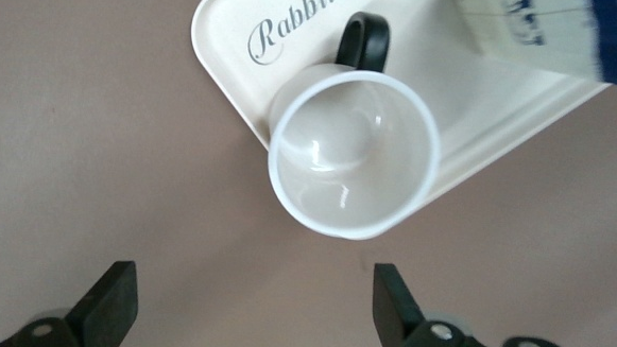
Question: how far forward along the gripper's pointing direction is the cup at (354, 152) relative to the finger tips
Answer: 156 millimetres

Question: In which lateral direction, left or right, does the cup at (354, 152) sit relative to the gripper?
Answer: Right

